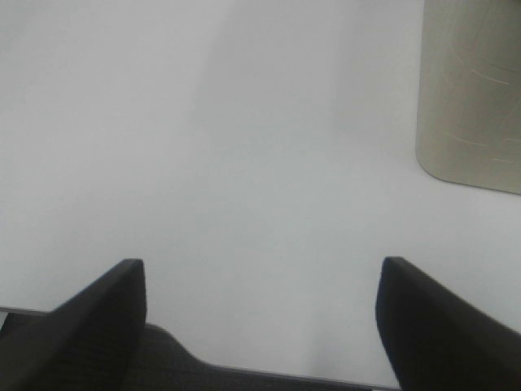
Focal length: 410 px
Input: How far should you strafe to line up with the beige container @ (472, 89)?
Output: Right: 0.157 metres.
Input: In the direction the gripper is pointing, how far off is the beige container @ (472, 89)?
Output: 0.197 metres.
